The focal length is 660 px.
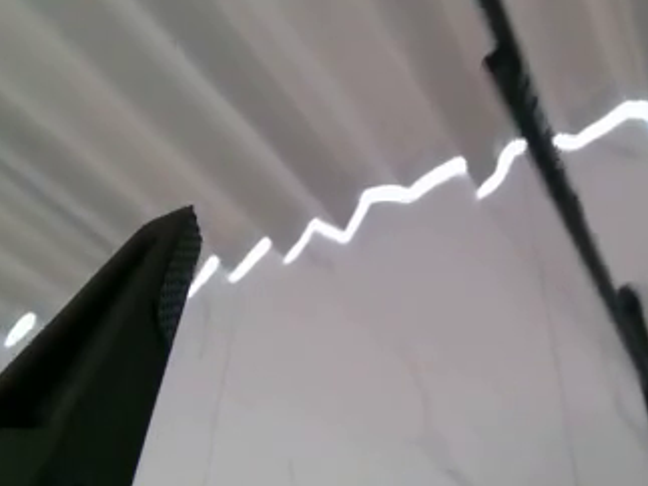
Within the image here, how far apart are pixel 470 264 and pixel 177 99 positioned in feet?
2.322

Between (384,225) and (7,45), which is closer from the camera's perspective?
(7,45)

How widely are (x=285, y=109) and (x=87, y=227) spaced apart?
1.956 ft

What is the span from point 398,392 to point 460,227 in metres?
0.398

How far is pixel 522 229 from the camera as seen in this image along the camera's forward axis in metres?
1.349

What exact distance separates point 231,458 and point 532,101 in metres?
1.096

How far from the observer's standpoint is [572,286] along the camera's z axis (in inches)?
47.65

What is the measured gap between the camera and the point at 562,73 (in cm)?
129.1

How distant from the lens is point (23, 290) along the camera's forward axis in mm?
1866

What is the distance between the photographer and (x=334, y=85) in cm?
137.2

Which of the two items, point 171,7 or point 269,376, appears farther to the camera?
point 269,376

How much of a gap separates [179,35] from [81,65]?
0.211 meters

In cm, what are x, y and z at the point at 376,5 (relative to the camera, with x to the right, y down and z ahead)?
(10.0, -44.9, 121.5)

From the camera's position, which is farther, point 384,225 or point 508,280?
point 384,225

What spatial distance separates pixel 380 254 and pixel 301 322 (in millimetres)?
243

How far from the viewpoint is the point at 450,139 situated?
1434mm

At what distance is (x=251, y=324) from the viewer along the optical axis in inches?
63.78

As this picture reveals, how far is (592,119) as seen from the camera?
4.491 ft

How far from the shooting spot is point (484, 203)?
1.443 m

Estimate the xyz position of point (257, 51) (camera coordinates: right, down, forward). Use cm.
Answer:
(-13.0, -38.6, 132.4)

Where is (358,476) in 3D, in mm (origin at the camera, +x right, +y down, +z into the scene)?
(67, 445, 1235)
